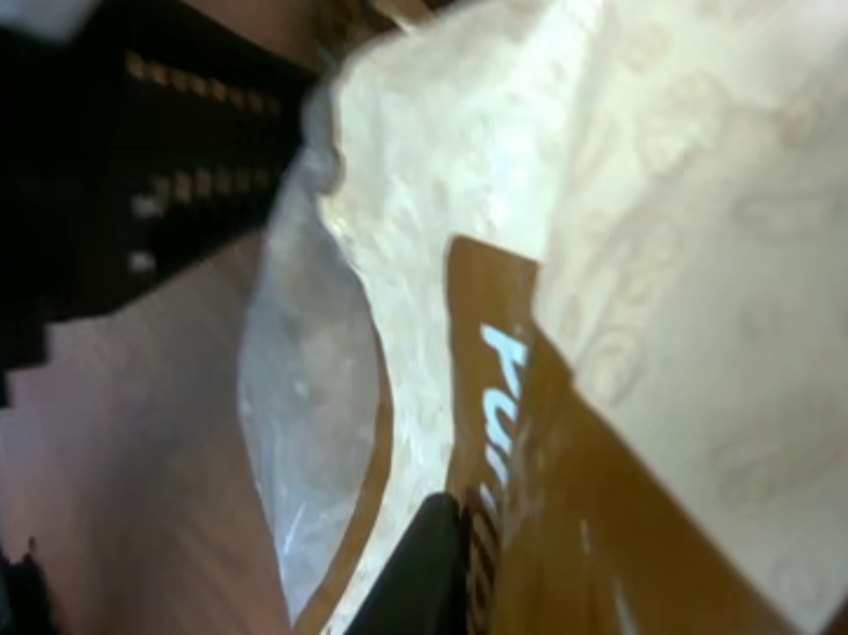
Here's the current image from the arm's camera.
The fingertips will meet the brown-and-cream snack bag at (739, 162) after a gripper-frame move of 3.8 cm right, 3.0 cm up and 6.1 cm forward.
